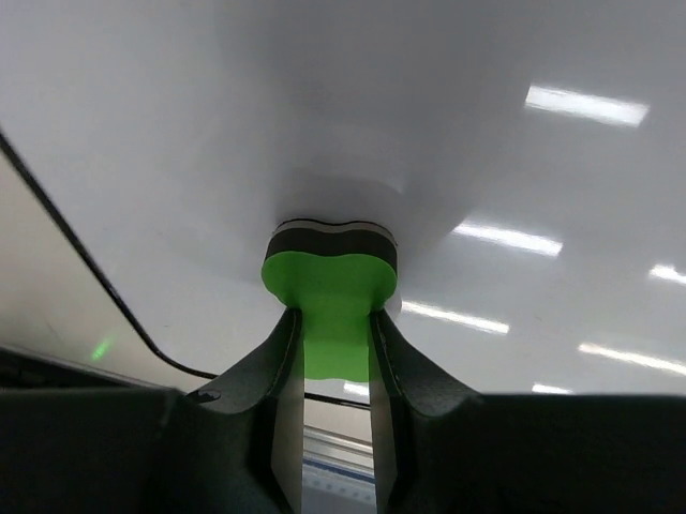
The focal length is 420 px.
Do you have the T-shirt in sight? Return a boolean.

False

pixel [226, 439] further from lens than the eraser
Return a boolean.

False

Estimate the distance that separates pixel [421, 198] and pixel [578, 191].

38 mm

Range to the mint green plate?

Not in this picture

